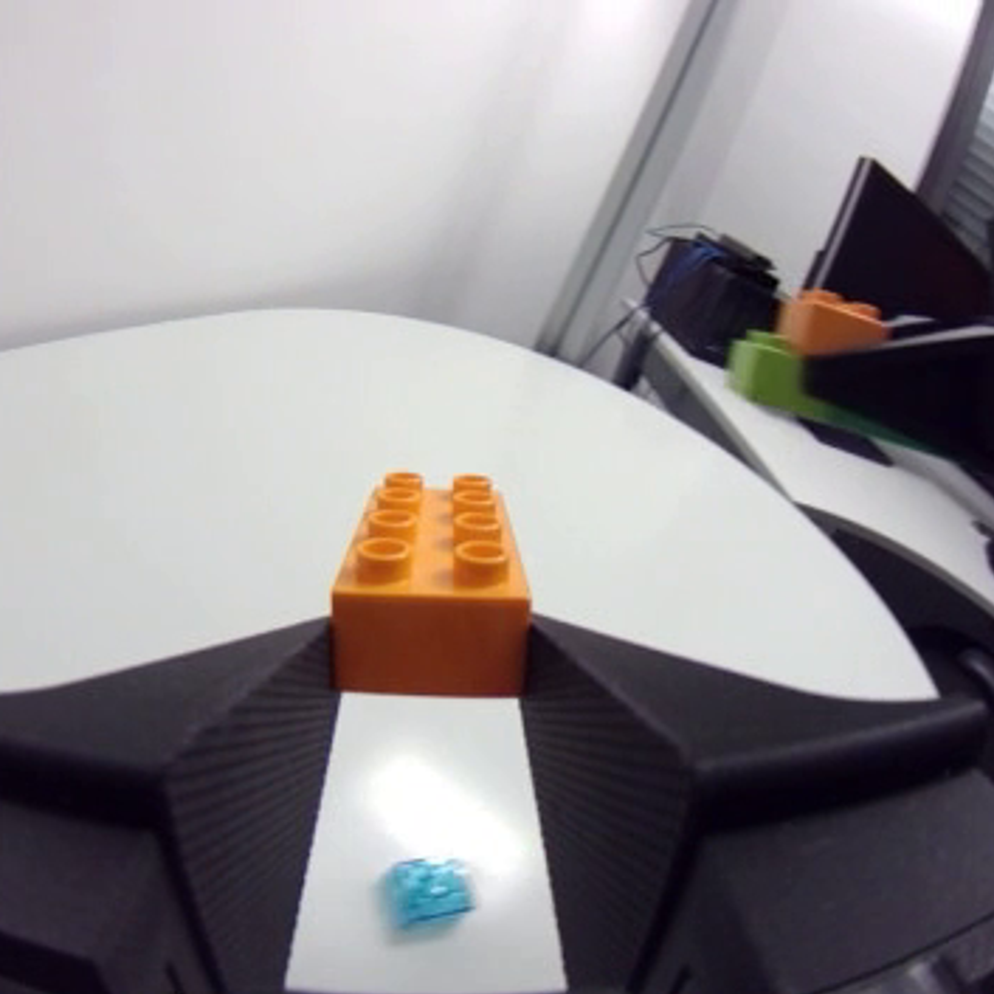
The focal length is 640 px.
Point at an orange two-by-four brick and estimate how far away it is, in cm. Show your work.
Location: (432, 587)
Opposite edges: (336, 584), (525, 584)
Span in pixels = 525 - 336 = 189 px
Physical span ≈ 3.1 cm
Depth = focal length * physical span / span in pixels = 640 * 3.1 / 189 = 10.5 cm
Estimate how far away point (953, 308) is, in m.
0.930
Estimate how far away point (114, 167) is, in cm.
49.3
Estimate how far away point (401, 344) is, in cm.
76.8
